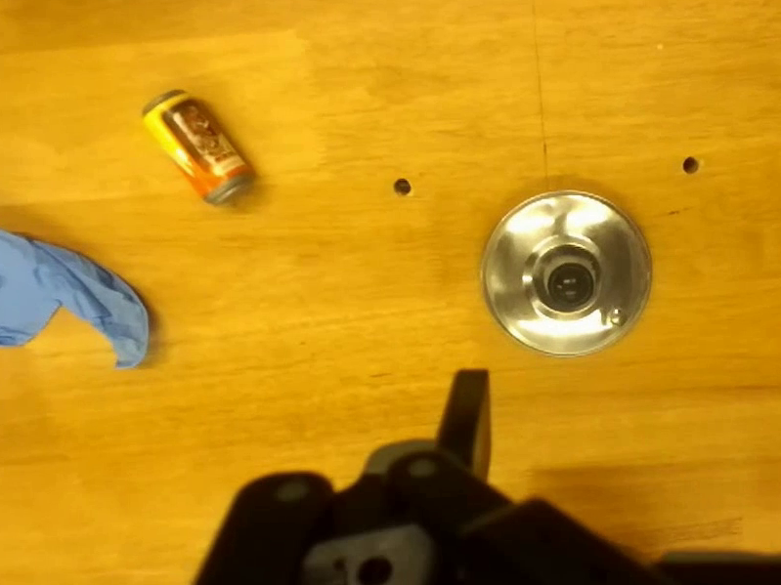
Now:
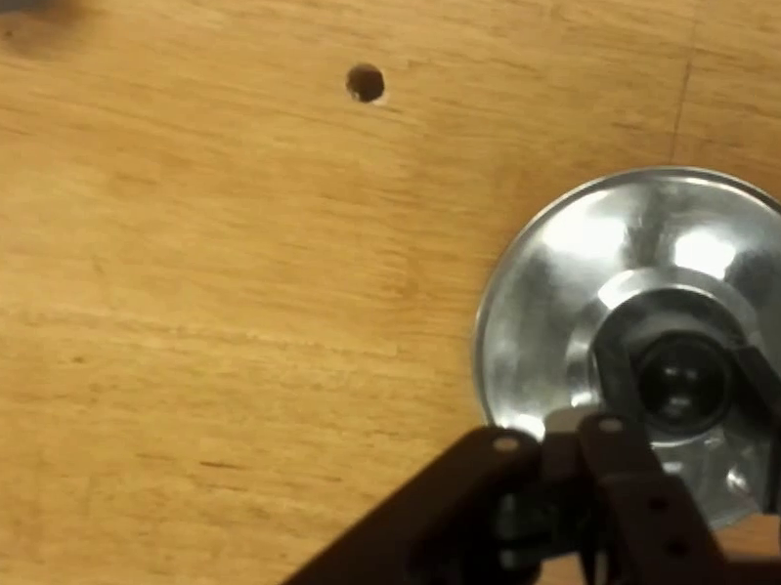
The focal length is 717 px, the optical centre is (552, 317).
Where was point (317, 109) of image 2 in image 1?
[383, 204]
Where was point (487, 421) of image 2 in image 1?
[497, 323]
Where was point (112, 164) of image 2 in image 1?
[296, 251]
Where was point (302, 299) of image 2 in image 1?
[398, 290]
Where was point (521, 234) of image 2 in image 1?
[491, 238]
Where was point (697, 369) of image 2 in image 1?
[575, 278]
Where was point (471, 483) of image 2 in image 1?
on the gripper
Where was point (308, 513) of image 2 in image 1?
[425, 387]
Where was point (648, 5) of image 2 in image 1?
[519, 122]
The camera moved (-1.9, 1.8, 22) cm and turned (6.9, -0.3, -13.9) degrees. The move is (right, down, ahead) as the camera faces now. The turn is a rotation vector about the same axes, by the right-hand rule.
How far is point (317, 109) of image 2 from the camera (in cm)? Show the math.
Same point in image 1: (383, 204)
Lens distortion: small
Corrected for the turn = (383, 204) rotated by (-6.9, 0.3, 13.9) degrees = (411, 254)
Parallax in y = 254 - 109 = 145 px
Pixels from centre = 254 - 317 = -63 px
Depth = (focal length * move down - pixels from centre * move ahead) / parallax = (717 * 1.8 - (-63) * 22) / 145 = (1290.6 - (-1386)) / 145 = 2676.6 / 145 = 18.5 cm
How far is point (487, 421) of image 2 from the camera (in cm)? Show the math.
Same point in image 1: (497, 323)
Lens distortion: small
Corrected for the turn = (497, 323) rotated by (-6.9, 0.3, 13.9) degrees = (490, 396)
Parallax in y = 396 - 421 = -25 px
Pixels from centre = 396 - 317 = 79 px
Depth = (focal length * move down - pixels from centre * move ahead) / parallax = (717 * 1.8 - 79 * 22) / (-25) = (1290.6 - 1738) / (-25) = -447.4 / (-25) = 17.9 cm
